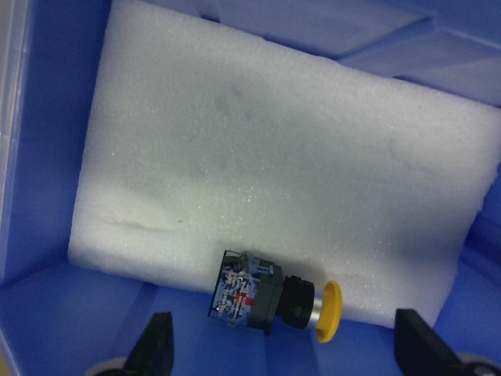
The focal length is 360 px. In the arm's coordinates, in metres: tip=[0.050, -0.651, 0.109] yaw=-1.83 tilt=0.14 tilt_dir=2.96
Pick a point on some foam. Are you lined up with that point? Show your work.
Foam: at (274, 157)
Going straight down, the gripper lands at: (269, 245)
Gap right in the image ~ 0.003 m
Gap up in the image ~ 0.059 m
Image right, in the arm's axes = (cos(yaw), sin(yaw)) = (cos(-1.83), sin(-1.83)) = (-0.256, -0.967)
Image up, in the arm's axes = (-sin(yaw), cos(yaw)) = (0.967, -0.256)
Move = gap right * image right + gap up * image up = 0.003 * (-0.256, -0.967) + 0.059 * (0.967, -0.256) = (0.056, -0.018) m
New position = tip + move = (0.050, -0.651) + (0.056, -0.018) = (0.106, -0.669) m
Distance to move = sqrt(0.056**2 + (-0.018)**2) = 0.059 m
Lined up (within 0.02 m)? 0.059 >= 0.02, so no
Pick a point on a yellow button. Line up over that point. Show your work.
Yellow button: at (274, 298)
Going straight down, the gripper lands at: (269, 245)
Gap right in the image ~ 0.001 m
Gap up in the image ~ -0.020 m
Image right, in the arm's axes = (cos(yaw), sin(yaw)) = (cos(-1.83), sin(-1.83)) = (-0.256, -0.967)
Image up, in the arm's axes = (-sin(yaw), cos(yaw)) = (0.967, -0.256)
Move = gap right * image right + gap up * image up = 0.001 * (-0.256, -0.967) + (-0.020) * (0.967, -0.256) = (-0.020, 0.004) m
New position = tip + move = (0.050, -0.651) + (-0.020, 0.004) = (0.030, -0.647) m
Distance to move = sqrt((-0.020)**2 + 0.004**2) = 0.02040 m
Lined up before the move (within 0.02 m)? 0.02040 >= 0.02, so no
